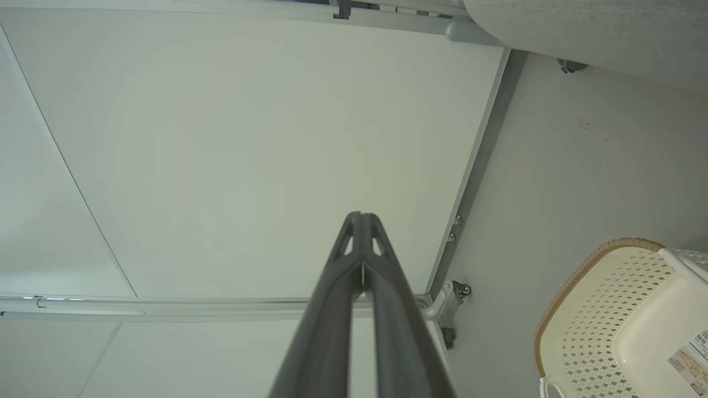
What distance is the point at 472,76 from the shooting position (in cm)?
69.7

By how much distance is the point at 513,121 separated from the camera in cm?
74.5

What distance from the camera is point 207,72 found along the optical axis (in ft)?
2.130

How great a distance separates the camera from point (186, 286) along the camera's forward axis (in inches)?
40.51

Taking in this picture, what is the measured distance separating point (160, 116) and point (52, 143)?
1.069 feet

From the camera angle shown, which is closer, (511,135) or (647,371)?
(647,371)

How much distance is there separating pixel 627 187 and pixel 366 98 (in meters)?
0.565

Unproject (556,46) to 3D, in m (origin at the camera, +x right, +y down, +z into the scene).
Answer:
(0.205, -0.154, 0.266)

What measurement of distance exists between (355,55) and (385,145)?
0.252 meters

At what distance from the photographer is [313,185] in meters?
0.837

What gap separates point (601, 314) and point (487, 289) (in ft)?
1.458

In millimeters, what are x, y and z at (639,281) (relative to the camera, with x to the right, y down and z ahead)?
(414, 120, 374)

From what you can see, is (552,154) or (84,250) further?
(84,250)

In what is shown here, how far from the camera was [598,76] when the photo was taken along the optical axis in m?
0.495

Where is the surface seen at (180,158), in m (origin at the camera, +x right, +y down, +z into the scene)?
(-0.487, -0.111, 0.756)

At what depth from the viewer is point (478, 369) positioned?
885mm

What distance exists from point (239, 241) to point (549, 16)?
0.950 metres

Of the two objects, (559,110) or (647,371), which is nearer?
(647,371)

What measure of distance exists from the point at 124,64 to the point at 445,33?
2.528ft

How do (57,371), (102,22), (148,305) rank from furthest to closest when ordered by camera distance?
(148,305), (57,371), (102,22)

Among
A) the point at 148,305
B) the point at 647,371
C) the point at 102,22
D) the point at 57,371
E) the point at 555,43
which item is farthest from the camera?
the point at 148,305

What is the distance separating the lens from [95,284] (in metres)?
0.990

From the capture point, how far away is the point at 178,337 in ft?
2.986
